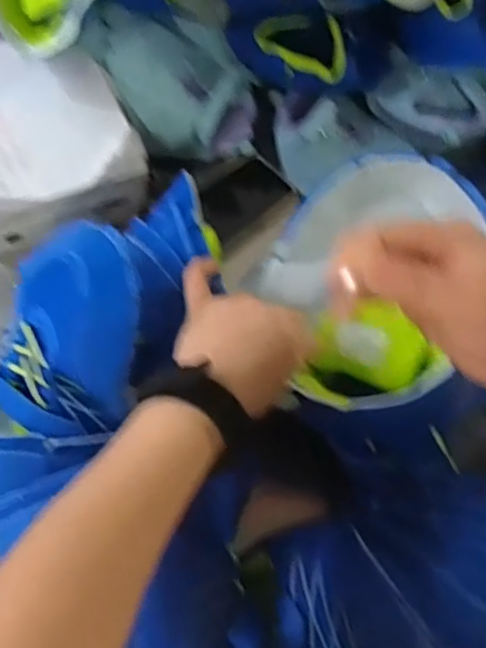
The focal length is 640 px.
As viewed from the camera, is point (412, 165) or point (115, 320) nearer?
point (115, 320)

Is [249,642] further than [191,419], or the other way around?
[249,642]

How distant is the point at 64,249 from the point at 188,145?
0.298m

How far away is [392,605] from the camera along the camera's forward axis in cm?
41.9

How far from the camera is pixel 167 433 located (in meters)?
0.329

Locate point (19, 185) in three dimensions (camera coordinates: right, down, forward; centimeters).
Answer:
(-20.8, -12.9, 57.5)

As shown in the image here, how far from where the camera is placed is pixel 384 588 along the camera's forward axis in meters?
0.422

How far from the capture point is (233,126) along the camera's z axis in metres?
0.708

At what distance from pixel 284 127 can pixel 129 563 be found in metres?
0.505

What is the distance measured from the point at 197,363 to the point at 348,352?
5.72 inches

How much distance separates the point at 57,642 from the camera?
0.257m

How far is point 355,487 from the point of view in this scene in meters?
0.534

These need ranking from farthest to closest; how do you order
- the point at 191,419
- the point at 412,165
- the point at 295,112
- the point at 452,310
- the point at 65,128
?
the point at 295,112 → the point at 65,128 → the point at 412,165 → the point at 191,419 → the point at 452,310

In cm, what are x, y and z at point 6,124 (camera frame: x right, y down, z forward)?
(-23.4, -19.7, 60.4)

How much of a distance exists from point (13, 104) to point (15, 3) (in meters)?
0.095

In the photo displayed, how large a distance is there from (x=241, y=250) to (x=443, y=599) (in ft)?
1.209

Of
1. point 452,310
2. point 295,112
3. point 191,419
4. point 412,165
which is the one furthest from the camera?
point 295,112

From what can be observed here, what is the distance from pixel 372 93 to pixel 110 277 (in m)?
0.442

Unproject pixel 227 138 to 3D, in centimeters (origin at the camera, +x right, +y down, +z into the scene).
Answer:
(-1.7, -21.1, 70.9)

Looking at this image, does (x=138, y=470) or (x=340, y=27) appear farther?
(x=340, y=27)

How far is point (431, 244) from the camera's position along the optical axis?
0.983ft

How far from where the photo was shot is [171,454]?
324 mm

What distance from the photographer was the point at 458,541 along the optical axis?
0.451 metres
